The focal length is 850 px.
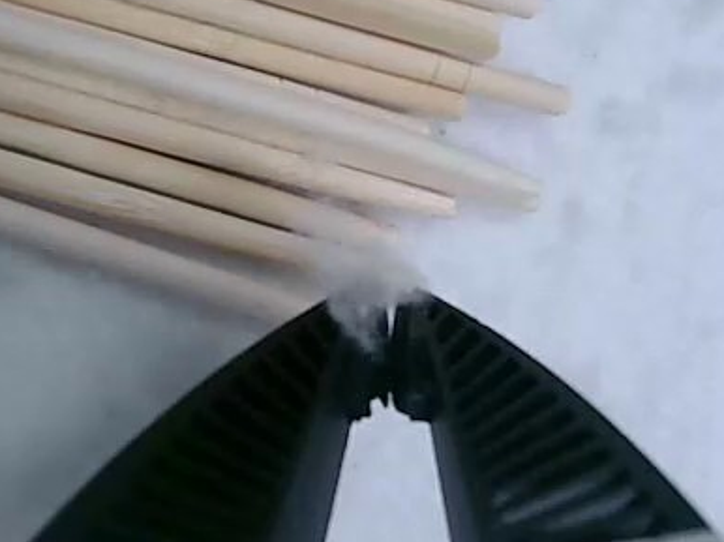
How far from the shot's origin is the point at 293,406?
0.113 m

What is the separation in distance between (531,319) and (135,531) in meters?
0.083

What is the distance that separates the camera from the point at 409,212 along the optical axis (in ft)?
0.492

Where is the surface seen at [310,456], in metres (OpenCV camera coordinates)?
(-0.006, 0.022, 0.107)

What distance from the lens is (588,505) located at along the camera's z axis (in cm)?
9.2

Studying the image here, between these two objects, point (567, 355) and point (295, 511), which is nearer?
point (295, 511)

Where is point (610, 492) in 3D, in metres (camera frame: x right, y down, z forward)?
(0.027, 0.024, 0.093)

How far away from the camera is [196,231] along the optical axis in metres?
0.143

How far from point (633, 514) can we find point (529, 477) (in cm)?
1.1

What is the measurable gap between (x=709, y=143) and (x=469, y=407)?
0.087m

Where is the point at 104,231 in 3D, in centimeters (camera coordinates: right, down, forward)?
(-4.2, -0.7, 14.1)

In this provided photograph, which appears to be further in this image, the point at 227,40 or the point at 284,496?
the point at 227,40

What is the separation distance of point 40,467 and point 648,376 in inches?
4.10

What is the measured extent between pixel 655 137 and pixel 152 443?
108mm

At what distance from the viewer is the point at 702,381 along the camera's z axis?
157 mm

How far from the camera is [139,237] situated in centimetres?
14.5

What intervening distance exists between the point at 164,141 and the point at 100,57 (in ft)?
0.057

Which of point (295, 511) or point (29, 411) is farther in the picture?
point (29, 411)

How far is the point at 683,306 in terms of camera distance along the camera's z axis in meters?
0.158

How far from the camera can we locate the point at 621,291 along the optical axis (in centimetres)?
15.6

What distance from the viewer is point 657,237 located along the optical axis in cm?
15.8
